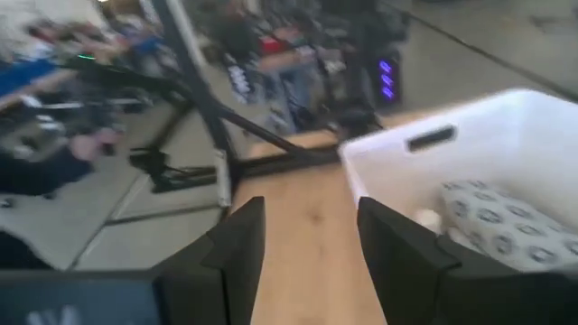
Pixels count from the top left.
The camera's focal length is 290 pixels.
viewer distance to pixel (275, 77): 205.6 cm
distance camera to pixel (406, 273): 7.5 cm
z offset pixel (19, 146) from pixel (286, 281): 267.3 cm
